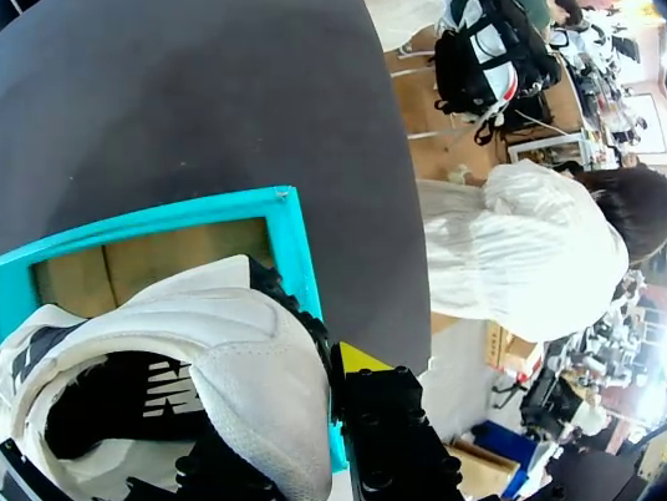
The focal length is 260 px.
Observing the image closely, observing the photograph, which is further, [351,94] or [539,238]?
[539,238]

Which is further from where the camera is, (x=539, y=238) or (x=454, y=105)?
(x=454, y=105)

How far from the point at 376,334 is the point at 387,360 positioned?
0.06 meters

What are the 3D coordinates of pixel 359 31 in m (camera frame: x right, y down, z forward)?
(0.050, -0.376, 0.338)

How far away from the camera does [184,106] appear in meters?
0.26

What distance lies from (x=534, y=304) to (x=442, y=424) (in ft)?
5.89

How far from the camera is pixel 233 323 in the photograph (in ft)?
0.27

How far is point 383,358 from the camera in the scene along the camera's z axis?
1.289ft

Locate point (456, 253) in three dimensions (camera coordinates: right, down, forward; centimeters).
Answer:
(30.1, 0.9, 59.8)

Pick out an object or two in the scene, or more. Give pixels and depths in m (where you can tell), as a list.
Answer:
- shoe (147,362)
- heel collar (253,386): 0.067 m

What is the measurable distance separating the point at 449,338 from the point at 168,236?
1.67 meters

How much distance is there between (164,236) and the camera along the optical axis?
25.9 cm

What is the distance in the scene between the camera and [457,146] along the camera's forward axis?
143.2cm

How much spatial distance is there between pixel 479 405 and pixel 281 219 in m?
2.57

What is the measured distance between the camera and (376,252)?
0.37 m

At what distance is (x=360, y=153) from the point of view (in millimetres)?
352

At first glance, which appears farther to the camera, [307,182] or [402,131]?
[402,131]

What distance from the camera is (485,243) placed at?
515 millimetres
